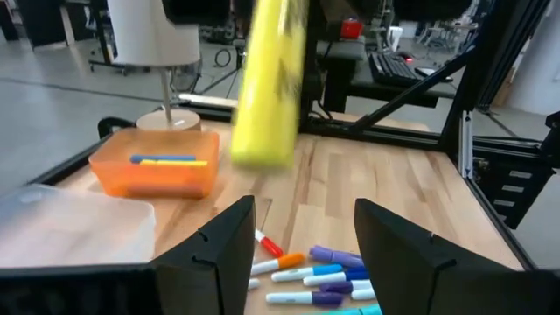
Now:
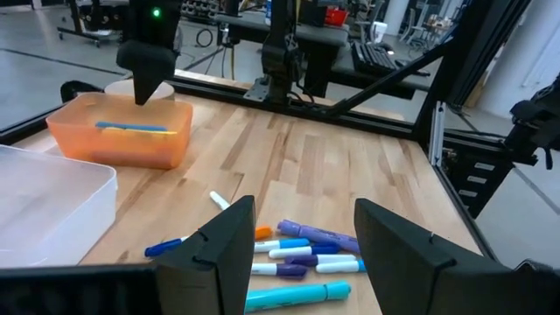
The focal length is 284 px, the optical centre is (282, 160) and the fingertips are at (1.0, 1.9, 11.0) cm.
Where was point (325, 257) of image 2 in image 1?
[360, 283]
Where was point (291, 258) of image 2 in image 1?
[326, 285]
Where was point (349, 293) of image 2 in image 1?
out of view
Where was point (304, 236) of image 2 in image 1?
[337, 262]
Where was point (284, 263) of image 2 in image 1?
[320, 291]
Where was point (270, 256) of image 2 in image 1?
[305, 284]
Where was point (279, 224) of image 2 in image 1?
[311, 250]
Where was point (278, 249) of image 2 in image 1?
[312, 276]
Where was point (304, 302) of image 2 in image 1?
out of view
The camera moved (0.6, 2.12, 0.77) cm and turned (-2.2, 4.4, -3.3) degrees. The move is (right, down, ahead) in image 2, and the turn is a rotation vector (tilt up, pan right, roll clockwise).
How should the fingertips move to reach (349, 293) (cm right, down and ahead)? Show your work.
In image 1: out of view, so can't triangulate
Estimated depth ≈ 29.6 cm
Right of the camera = (x - centre x) * depth / focal length = (349 - 282) * 29.6 / 284 = 7.0 cm
Down from the camera = (y - centre y) * depth / focal length = (293 - 160) * 29.6 / 284 = 13.9 cm
From the fingertips = (right, down, depth) - fingertips = (7.0, 13.9, 29.6) - (1.0, 1.9, 11.0) = (6.0, 12.0, 18.6) cm
Between the fingers? no
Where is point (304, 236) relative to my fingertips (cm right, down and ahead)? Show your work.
In image 1: (337, 262)
Lens distortion: small
With the camera's turn undone = (337, 262) rotated by (2.2, -4.4, 3.3) degrees = (309, 251)
Disparity in y = 251 - 236 = 15 px
Pixels from centre = 251 - 160 = 91 px
Depth = (focal length * move down - pixels from centre * move ahead) / disparity = (284 * 2.12 - 91 * 0.77) / 15 = (602.08 - 70.07) / 15 = 532.01 / 15 = 35.5 cm
Right of the camera = (x - centre x) * depth / focal length = (304 - 282) * 35.5 / 284 = 2.8 cm
Down from the camera = (y - centre y) * depth / focal length = (236 - 160) * 35.5 / 284 = 9.5 cm
From the fingertips = (right, down, depth) - fingertips = (2.8, 9.5, 35.5) - (1.0, 1.9, 11.0) = (1.8, 7.6, 24.5) cm
Between the fingers? no
